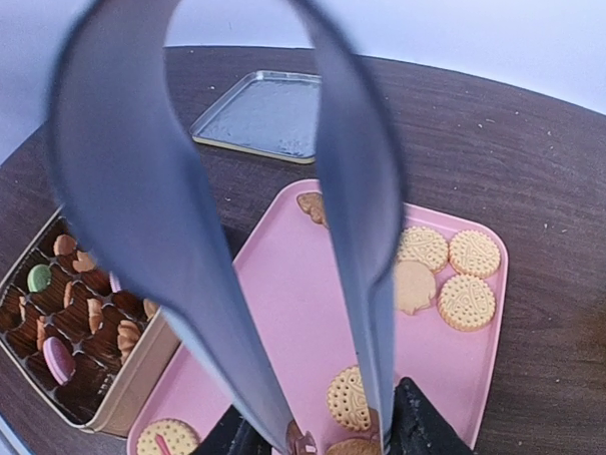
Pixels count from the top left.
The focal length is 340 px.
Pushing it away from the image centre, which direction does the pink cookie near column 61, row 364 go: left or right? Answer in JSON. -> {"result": "left"}
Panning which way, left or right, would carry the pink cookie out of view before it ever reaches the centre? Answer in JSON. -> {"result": "right"}
